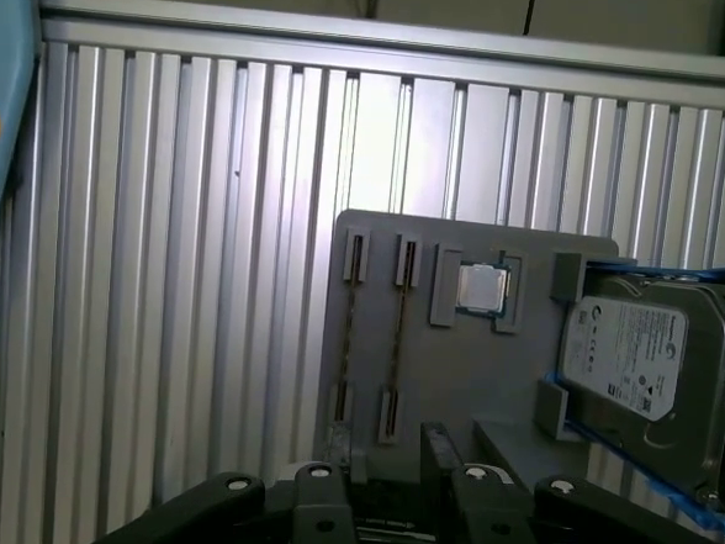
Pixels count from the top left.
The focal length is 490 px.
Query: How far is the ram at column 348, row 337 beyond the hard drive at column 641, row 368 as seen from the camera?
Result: ~3.3 inches
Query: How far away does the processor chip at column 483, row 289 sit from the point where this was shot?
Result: ~13.5 inches
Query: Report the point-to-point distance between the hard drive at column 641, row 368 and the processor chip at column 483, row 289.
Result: ~4.4 inches
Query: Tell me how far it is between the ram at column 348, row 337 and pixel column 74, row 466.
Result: ~8.9 inches
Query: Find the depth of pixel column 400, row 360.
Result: ~13.8 inches
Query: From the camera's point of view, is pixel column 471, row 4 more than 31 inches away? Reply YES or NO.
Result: NO
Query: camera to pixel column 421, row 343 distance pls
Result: ~13.8 inches
